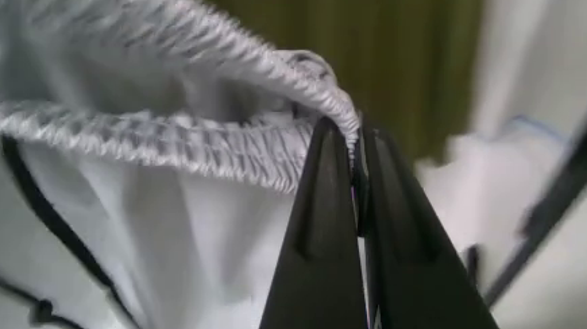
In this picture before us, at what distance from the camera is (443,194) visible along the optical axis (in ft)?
3.903

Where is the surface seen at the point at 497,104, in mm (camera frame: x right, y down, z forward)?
(557, -165, 1164)

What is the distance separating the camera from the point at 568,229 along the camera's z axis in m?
1.102

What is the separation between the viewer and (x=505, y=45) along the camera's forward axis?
3.393 ft

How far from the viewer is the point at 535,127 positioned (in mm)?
1268

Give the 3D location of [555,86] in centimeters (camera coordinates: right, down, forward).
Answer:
(69.9, -20.7, 112.2)

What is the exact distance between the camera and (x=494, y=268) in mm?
1059

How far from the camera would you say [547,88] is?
1139mm

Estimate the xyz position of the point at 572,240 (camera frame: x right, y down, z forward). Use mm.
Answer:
(709, 194, 1085)

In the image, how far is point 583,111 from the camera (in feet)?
3.738

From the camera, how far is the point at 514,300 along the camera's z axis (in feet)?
3.346

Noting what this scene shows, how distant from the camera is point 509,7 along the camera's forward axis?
964 millimetres
